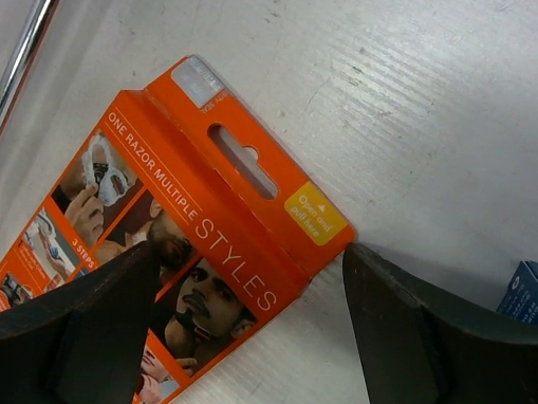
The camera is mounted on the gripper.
[request] the orange cardboard razor box at 177,171 less than 6.1 centimetres from the end effector fingertips
[reply] Yes.
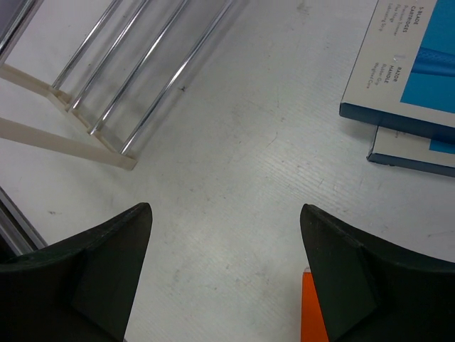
[request] the box at 395,149 less than 8 centimetres from the end effector fingertips
[reply] No.
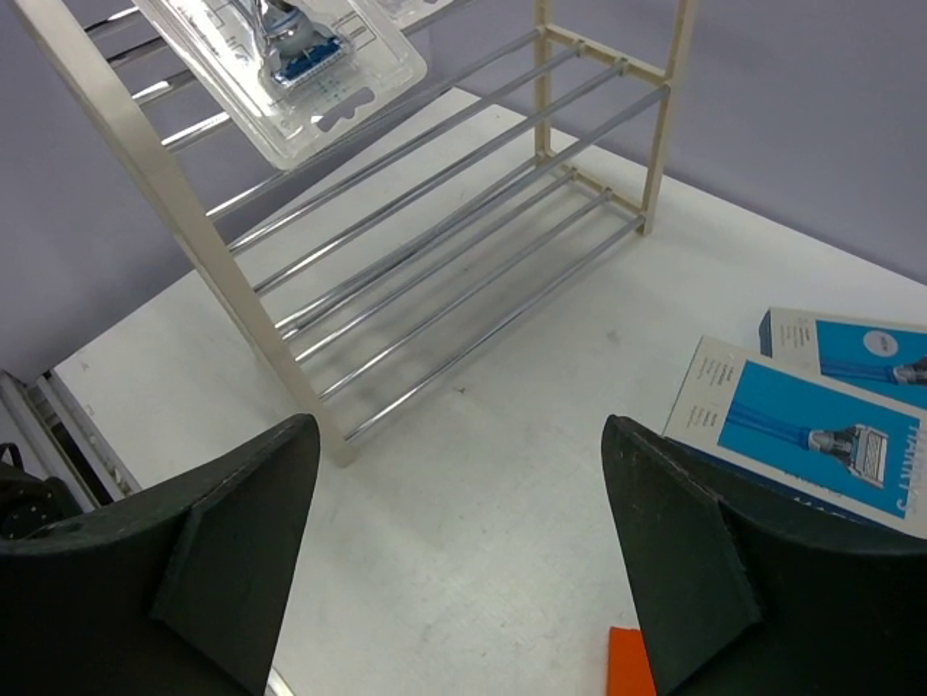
[request] the blue-and-white box at 826,438 less than 30 centimetres from the end effector fingertips
[reply] No.
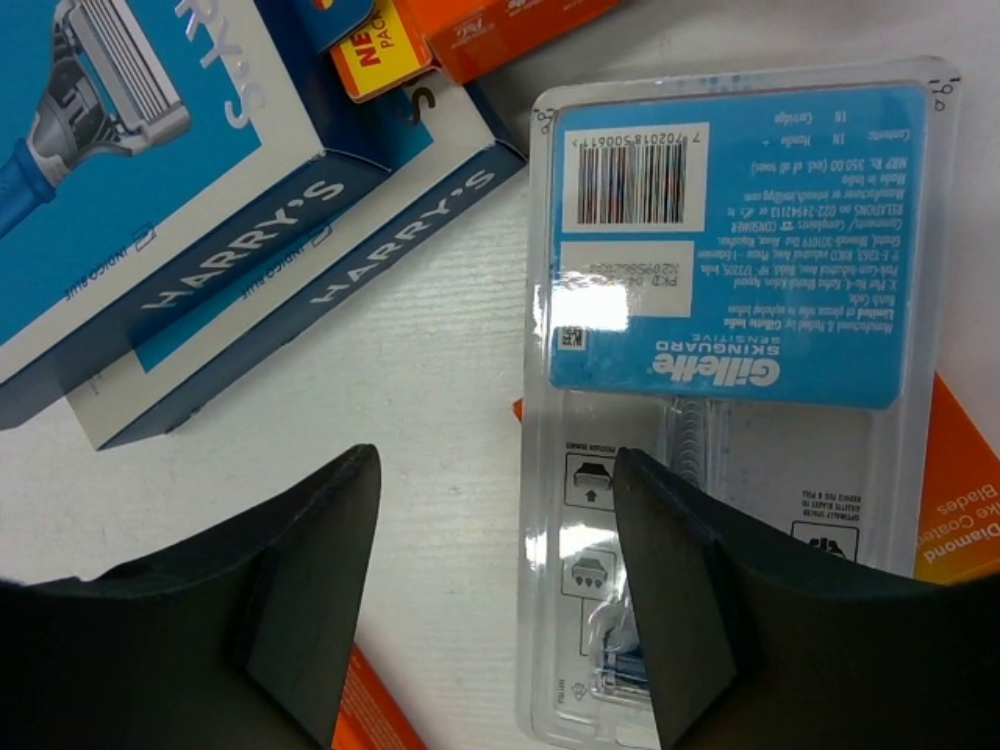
[request] the Gillette blister pack at 738,264 less than 20 centimetres from the end effector fingertips
[reply] Yes.
